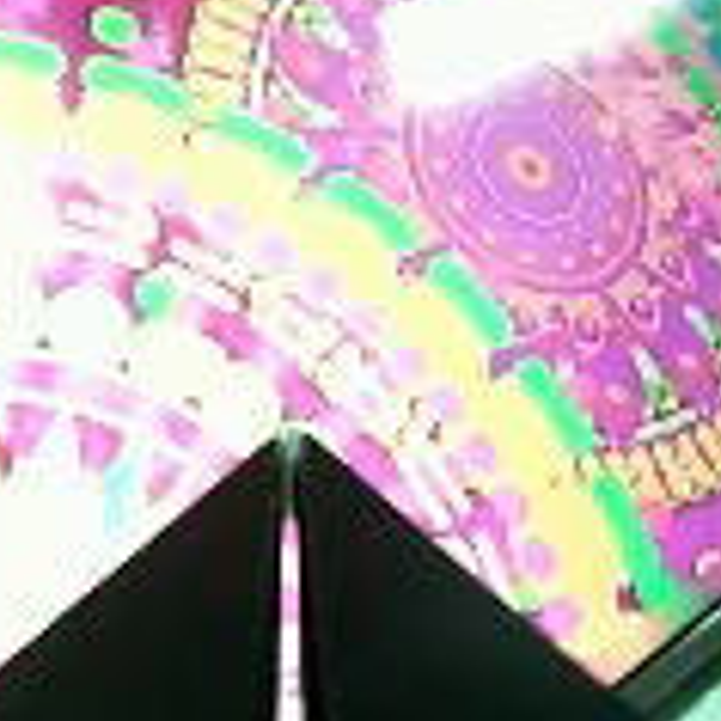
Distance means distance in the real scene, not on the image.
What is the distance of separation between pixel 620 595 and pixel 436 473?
0.319ft

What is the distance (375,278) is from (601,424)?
0.122 m

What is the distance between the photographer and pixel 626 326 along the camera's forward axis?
690 millimetres

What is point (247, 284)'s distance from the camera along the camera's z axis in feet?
1.982

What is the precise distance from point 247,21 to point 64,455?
0.226 meters

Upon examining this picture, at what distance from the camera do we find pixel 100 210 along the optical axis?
0.585m

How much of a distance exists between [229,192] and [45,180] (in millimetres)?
80

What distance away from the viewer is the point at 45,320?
1.830 feet

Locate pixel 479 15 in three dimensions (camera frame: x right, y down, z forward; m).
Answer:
(0.059, -0.170, 0.720)

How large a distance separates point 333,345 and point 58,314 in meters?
0.118

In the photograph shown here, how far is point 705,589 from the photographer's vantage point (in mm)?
659

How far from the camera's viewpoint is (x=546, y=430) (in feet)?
2.124

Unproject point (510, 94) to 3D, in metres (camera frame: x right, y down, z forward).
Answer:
(0.072, -0.128, 0.710)

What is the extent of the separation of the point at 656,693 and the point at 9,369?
0.300 metres

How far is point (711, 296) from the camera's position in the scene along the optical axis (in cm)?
72.1

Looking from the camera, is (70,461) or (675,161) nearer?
(70,461)

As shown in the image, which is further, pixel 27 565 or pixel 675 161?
pixel 675 161

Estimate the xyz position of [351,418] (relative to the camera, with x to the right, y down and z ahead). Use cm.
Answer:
(-0.4, 2.4, 60.4)

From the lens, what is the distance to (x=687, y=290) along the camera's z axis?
0.715 metres

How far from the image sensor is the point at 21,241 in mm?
565
